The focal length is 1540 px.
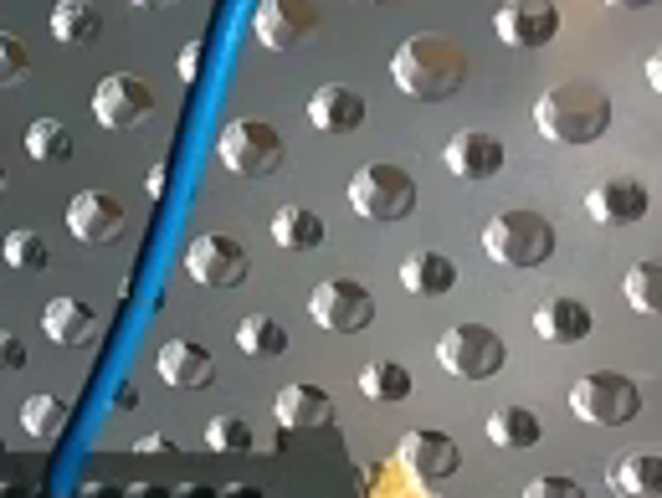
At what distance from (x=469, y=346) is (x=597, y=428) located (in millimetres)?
22

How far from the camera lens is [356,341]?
9.41 inches

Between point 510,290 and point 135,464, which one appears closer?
point 135,464

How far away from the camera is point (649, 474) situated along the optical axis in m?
0.242

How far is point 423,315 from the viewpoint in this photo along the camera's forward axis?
23.5 centimetres

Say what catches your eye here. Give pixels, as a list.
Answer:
- blue cable [218, 48]

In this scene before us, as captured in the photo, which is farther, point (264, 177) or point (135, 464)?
point (264, 177)

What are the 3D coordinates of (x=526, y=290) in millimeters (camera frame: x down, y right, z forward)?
(6, 28, 230)

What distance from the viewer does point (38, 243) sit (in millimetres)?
247

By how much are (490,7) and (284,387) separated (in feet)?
0.225

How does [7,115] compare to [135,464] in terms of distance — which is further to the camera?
[7,115]

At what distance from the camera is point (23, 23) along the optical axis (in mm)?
225

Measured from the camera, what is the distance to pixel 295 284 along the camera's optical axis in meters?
0.237

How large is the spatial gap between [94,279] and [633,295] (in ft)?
0.264

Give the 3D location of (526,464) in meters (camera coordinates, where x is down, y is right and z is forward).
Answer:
(0.033, 0.029, 0.244)

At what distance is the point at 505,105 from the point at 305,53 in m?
0.028

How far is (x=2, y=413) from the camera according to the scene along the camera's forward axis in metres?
0.258

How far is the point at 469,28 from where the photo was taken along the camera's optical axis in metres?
0.215
